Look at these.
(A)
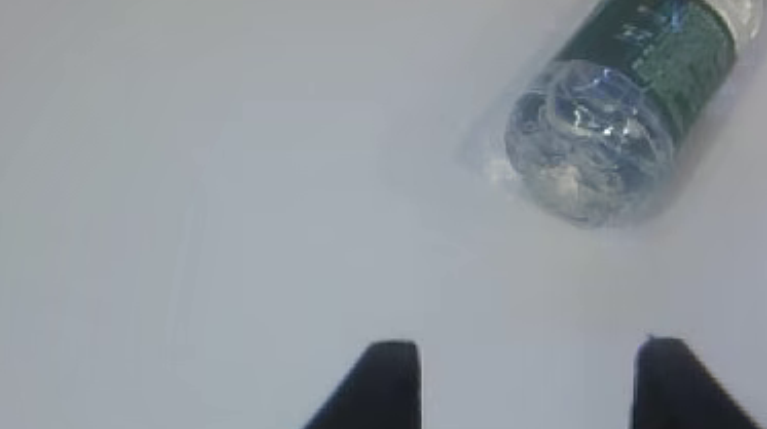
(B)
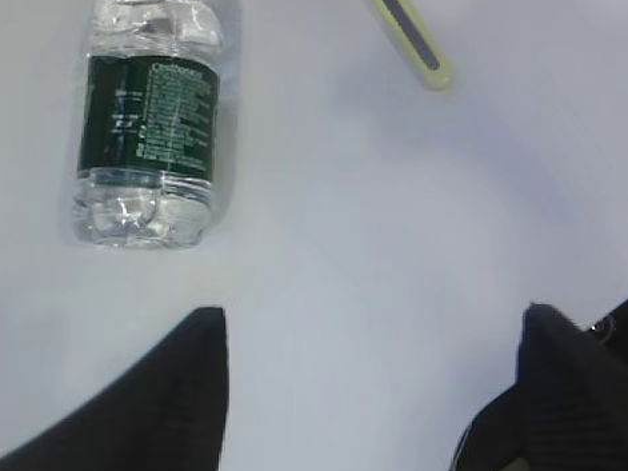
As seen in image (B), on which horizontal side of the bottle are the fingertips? right
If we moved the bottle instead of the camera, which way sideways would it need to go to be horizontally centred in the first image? left
